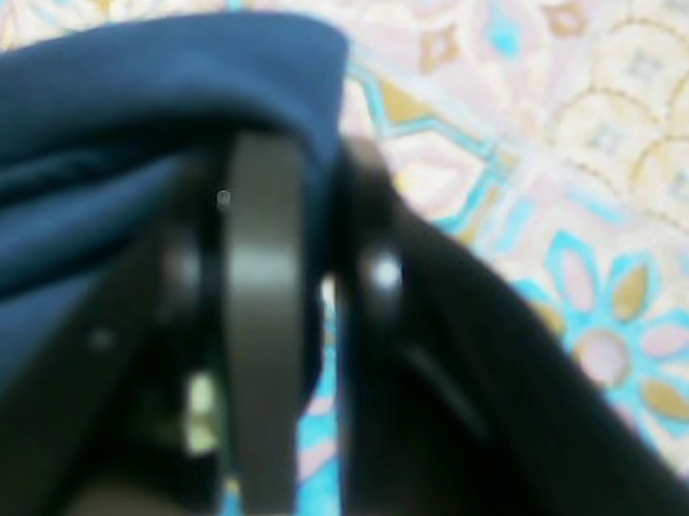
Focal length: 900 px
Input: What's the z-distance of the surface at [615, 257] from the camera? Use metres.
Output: About 0.276 m.
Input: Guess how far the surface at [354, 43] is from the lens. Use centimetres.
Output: About 28.9 cm.
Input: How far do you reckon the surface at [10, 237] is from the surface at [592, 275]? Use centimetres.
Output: About 16.7 cm.
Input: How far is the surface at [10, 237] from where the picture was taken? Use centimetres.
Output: About 21.4 cm.
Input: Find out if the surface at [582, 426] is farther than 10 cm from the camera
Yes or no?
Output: No.
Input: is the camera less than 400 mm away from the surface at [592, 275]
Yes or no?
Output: Yes.
